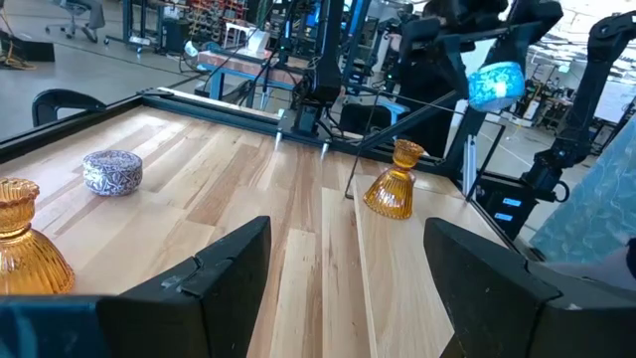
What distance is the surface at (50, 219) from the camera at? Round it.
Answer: 0.33 m.
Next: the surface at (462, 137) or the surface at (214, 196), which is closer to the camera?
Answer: The surface at (214, 196).
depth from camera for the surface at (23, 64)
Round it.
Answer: 3.06 m.
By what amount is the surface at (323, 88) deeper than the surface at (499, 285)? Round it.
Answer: 0.61 m.
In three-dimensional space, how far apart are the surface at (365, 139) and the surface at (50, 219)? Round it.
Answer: 0.59 m.
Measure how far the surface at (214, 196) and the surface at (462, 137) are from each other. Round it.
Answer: 0.59 m.
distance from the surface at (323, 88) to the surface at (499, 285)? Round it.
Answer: 0.65 m.
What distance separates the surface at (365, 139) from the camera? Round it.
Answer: 0.76 m.
